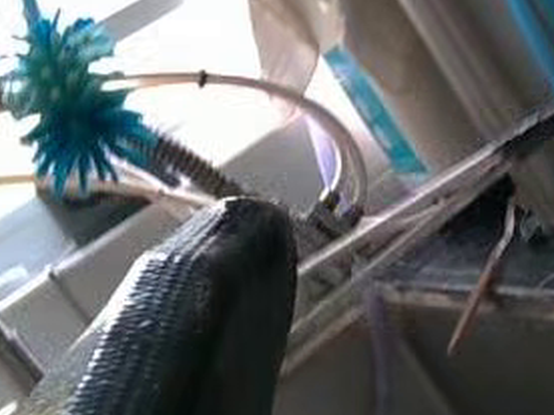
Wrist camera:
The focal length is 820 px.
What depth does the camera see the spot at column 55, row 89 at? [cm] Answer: 40.6 centimeters or so.
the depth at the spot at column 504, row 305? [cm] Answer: Roughly 40.7 centimeters.
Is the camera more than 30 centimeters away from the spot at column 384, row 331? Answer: yes
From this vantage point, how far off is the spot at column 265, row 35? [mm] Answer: Somewhere near 579 millimeters.
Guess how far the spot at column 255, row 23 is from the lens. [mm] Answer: Approximately 568 millimeters.
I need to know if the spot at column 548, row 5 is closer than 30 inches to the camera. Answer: yes
